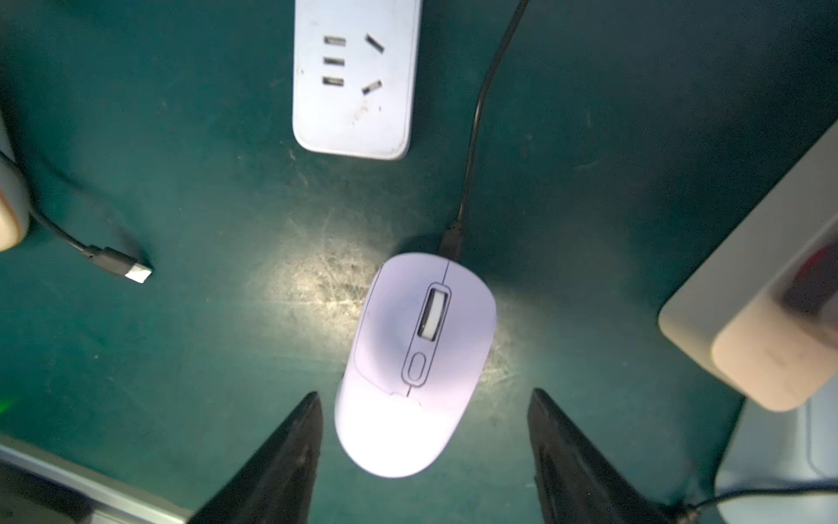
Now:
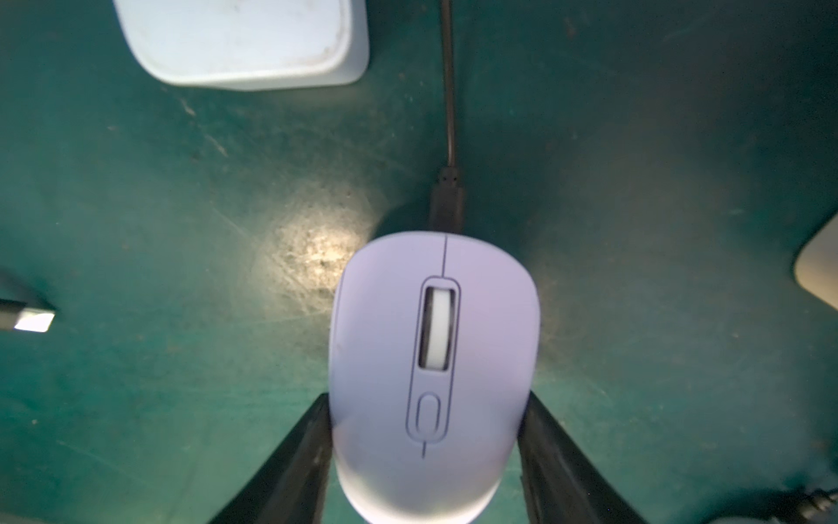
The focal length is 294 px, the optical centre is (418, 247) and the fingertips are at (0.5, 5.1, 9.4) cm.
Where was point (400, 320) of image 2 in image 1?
[411, 304]
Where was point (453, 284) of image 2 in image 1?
[448, 290]
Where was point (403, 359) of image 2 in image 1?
[408, 328]
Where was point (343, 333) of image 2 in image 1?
[373, 305]
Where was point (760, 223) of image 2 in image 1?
[636, 286]
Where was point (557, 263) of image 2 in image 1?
[508, 293]
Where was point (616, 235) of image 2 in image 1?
[546, 280]
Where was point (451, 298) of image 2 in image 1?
[445, 298]
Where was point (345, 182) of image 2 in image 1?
[379, 216]
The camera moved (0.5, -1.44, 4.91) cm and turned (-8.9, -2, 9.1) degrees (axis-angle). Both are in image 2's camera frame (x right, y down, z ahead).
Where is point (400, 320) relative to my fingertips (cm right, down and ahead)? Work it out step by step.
Match in image 1: (411, 304)
Lens distortion: small
Corrected for the turn = (411, 304) rotated by (8.9, 2, -9.1) degrees = (427, 257)
Disparity in y = 257 − 320 = -63 px
Pixels from centre = 257 − 247 = 10 px
Depth = (focal length × move down − pixels from centre × move ahead) / disparity = (294 × (-1.44) − 10 × 4.91) / (-63) = (-423.36 − 49.1) / (-63) = -472.46 / (-63) = 7.5 cm
Right of the camera ≈ -0.5 cm
Down from the camera ≈ 1.7 cm
Offset = (right, down, depth) − fingertips = (-0.5, 1.7, 7.5) − (0.5, 5.1, 9.4) = (-1.0, -3.4, -1.9) cm
Between the fingers? no
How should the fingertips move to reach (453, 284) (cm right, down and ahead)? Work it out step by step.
Match in image 1: (448, 290)
Lens distortion: small
Corrected for the turn = (448, 290) rotated by (8.9, 2, -9.1) degrees = (461, 238)
Disparity in y = 238 − 284 = -46 px
Pixels from centre = 238 − 247 = -9 px
Depth = (focal length × move down − pixels from centre × move ahead) / disparity = (294 × (-1.44) − (-9) × 4.91) / (-46) = (-423.36 − (-44.19)) / (-46) = -379.17 / (-46) = 8.2 cm
Right of the camera = (x − centre x) × depth / focal length = (453 − 418) × 8.2 / 294 = 1.0 cm
Down from the camera = (y − centre y) × depth / focal length = (284 − 247) × 8.2 / 294 = 1.0 cm
Offset = (right, down, depth) − fingertips = (1.0, 1.0, 8.2) − (0.5, 5.1, 9.4) = (0.5, -4.1, -1.2) cm
Between the fingers? no
